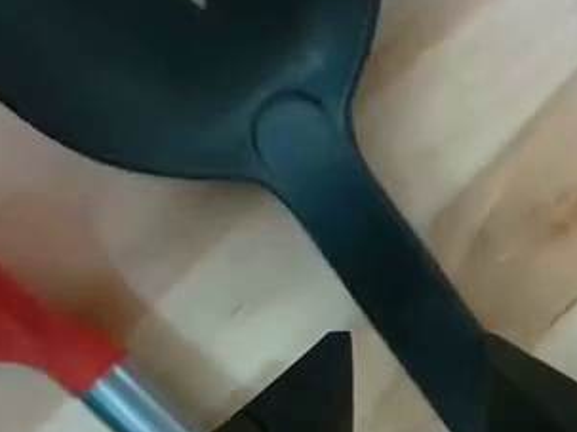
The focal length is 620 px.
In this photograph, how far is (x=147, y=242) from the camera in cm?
13.6

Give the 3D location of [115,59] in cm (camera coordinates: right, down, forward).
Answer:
(-3.1, -2.8, 11.7)

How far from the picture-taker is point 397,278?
127mm

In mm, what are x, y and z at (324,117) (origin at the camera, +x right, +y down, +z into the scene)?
(7, -19, 118)

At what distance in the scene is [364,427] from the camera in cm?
15.0

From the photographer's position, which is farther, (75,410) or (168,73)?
(75,410)

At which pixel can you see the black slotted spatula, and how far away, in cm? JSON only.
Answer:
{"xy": [181, 37], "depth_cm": 11.6}

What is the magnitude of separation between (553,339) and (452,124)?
5.9cm

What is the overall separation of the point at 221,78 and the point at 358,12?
0.028 m

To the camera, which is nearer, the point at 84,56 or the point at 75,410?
the point at 84,56

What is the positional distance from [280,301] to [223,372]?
0.023 metres

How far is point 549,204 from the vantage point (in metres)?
0.130

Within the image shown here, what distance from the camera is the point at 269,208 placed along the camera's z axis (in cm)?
13.3

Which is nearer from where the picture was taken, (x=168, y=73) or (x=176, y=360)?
(x=168, y=73)

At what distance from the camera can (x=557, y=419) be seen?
6.8cm

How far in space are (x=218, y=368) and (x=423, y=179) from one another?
65mm

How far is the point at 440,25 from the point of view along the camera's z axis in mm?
119

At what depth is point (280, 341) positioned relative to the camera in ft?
0.468
